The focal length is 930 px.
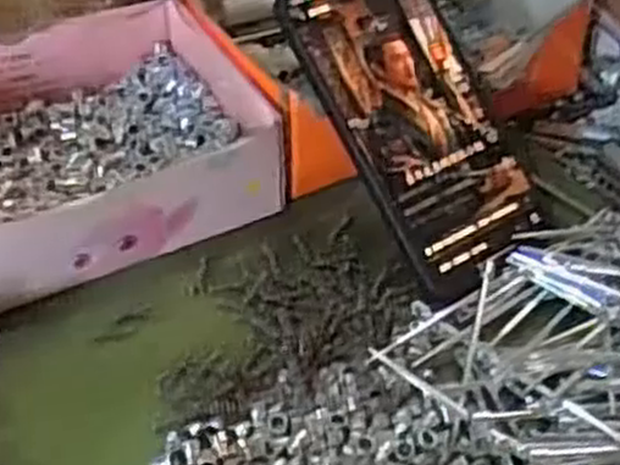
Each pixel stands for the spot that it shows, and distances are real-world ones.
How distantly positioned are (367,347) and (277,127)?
0.11m

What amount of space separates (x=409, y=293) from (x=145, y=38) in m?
0.20

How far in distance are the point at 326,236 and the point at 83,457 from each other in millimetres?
150

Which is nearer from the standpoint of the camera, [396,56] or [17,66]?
[396,56]

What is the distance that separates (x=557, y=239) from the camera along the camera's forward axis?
42.6cm

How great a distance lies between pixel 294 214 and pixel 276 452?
0.13m

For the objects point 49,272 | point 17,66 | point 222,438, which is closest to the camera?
point 222,438

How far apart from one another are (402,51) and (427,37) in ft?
0.06

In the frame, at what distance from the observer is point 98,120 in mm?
487

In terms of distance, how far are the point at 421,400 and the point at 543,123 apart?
8.12 inches

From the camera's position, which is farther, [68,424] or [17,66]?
[17,66]

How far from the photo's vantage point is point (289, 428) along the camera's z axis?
1.207ft

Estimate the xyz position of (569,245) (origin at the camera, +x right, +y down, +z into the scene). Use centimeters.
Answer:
(11.9, 0.6, 42.1)

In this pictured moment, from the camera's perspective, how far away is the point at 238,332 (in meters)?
0.40

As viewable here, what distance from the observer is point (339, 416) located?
1.219 ft

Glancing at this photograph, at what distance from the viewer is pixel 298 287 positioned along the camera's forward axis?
423 millimetres

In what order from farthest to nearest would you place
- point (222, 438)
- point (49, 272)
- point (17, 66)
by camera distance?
point (17, 66) > point (49, 272) > point (222, 438)

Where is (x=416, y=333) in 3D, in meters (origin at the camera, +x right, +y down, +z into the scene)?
(0.046, 0.044, 0.399)

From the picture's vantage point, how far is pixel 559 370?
372mm

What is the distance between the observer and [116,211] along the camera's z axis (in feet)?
1.33

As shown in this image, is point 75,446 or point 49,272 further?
point 49,272

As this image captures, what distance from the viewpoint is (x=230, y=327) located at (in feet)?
1.33

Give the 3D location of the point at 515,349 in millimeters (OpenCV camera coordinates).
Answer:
(87, 49, 388)
